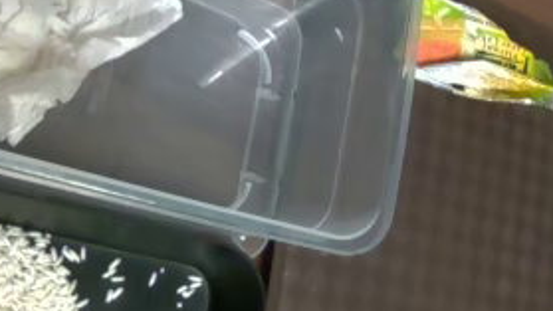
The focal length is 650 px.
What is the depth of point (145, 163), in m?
0.31
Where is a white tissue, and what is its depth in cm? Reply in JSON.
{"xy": [64, 6], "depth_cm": 27.1}
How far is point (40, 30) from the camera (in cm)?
26.6
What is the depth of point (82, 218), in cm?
29.1
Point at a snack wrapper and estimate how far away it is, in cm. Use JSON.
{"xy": [474, 62], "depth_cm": 39.9}
